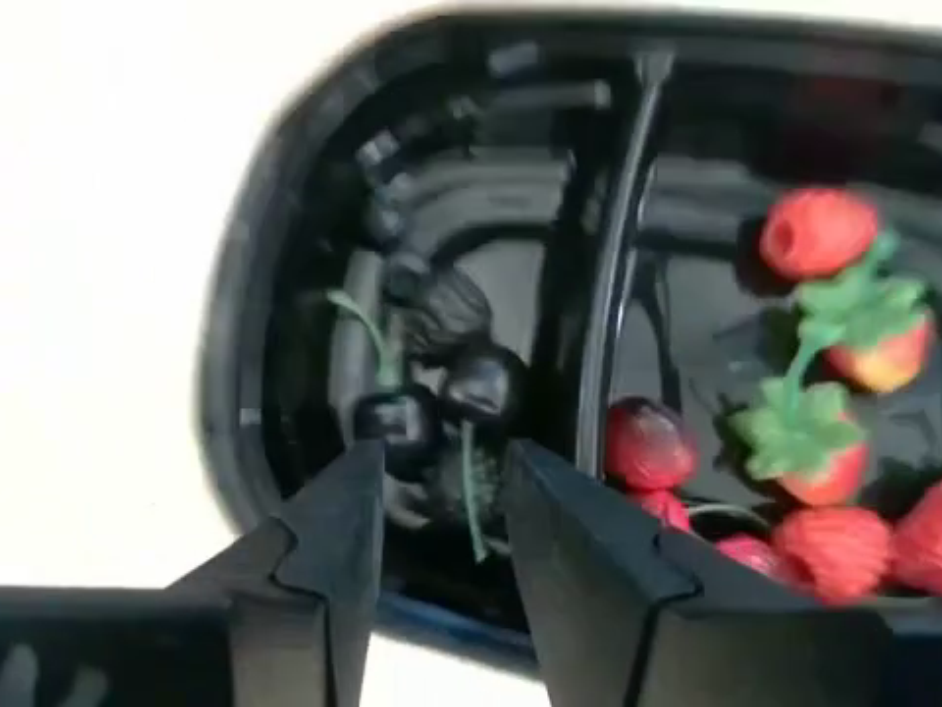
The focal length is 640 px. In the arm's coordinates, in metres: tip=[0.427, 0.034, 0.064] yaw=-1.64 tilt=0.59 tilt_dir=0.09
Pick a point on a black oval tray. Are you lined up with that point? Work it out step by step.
Black oval tray: at (246, 374)
Going straight down, the gripper lands at: (445, 484)
Gap right in the image: about -0.044 m
Gap up in the image: about 0.024 m
Image right, in the arm's axes = (cos(yaw), sin(yaw)) = (cos(-1.64), sin(-1.64)) = (-0.069, -0.998)
Image up, in the arm's axes = (-sin(yaw), cos(yaw)) = (0.998, -0.069)
Move = gap right * image right + gap up * image up = -0.044 * (-0.069, -0.998) + 0.024 * (0.998, -0.069) = (0.027, 0.042) m
Goal = tip + move = (0.427, 0.034) + (0.027, 0.042) = (0.454, 0.076) m
Distance to move = sqrt(0.027^2 + 0.042^2) = 0.050 m
Lined up (within 0.02 m)? 0.050 >= 0.02, so no
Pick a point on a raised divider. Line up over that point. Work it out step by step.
Raised divider: at (623, 275)
Going straight down, the gripper lands at: (445, 484)
Gap right in the image: about 0.042 m
Gap up in the image: about 0.044 m
Image right, in the arm's axes = (cos(yaw), sin(yaw)) = (cos(-1.64), sin(-1.64)) = (-0.069, -0.998)
Image up, in the arm's axes = (-sin(yaw), cos(yaw)) = (0.998, -0.069)
Move = gap right * image right + gap up * image up = 0.042 * (-0.069, -0.998) + 0.044 * (0.998, -0.069) = (0.041, -0.045) m
Goal = tip + move = (0.427, 0.034) + (0.041, -0.045) = (0.468, -0.011) m
Distance to move = sqrt(0.041^2 + (-0.045)^2) = 0.061 m
Lined up before the move (within 0.02 m)? 0.061 >= 0.02, so no
